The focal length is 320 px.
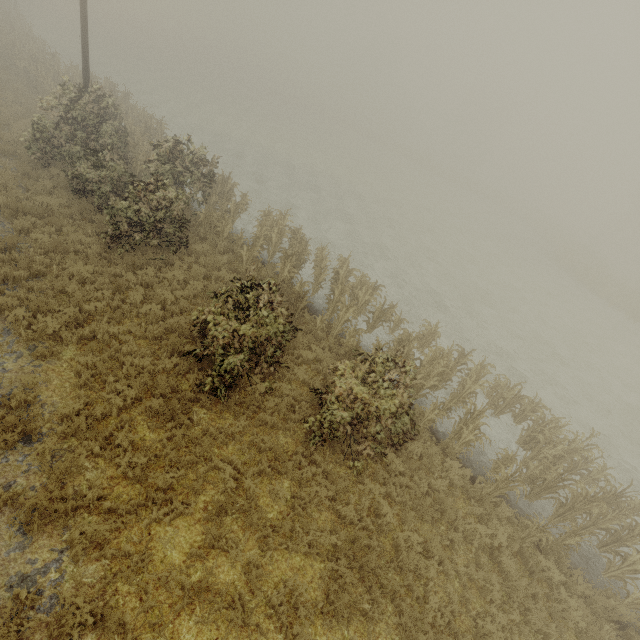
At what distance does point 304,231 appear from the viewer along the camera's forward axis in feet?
64.6

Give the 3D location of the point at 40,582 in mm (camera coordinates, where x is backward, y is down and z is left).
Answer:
(-4934, 4047, 4309)

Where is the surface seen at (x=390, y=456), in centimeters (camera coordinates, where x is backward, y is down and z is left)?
(-835, 356, -184)

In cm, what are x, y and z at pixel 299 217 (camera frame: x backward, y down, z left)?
(-2119, -679, 136)

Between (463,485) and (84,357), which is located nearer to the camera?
(84,357)

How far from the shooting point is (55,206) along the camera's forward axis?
11961 millimetres

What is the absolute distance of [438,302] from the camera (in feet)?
60.6

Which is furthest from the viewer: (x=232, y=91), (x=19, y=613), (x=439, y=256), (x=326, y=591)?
(x=232, y=91)

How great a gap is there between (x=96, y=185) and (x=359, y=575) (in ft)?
49.6

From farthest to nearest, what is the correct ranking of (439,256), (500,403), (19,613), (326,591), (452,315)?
(439,256) > (452,315) > (500,403) > (326,591) > (19,613)

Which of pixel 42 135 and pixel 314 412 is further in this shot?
pixel 42 135

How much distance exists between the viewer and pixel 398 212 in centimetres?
3097

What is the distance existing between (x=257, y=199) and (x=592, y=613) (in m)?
22.6

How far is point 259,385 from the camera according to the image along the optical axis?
28.2 ft

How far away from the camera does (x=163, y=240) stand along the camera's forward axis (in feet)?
40.4

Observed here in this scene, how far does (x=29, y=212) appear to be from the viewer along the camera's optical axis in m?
11.4

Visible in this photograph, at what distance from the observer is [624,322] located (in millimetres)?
28094

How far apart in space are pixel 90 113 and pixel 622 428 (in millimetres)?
27403

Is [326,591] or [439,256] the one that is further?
[439,256]

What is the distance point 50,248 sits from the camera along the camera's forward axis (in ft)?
34.0

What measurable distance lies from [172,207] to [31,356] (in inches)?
238

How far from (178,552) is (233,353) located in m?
3.91
